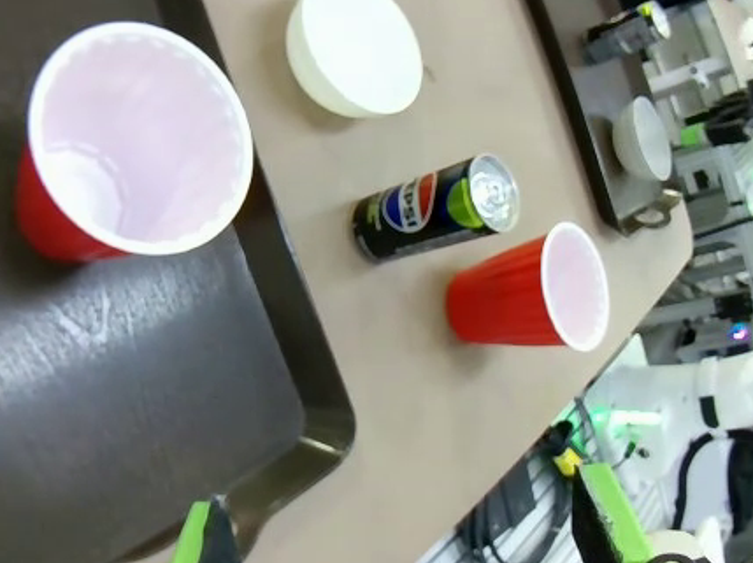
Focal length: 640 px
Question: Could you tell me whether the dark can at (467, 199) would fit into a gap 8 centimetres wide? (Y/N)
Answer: Y

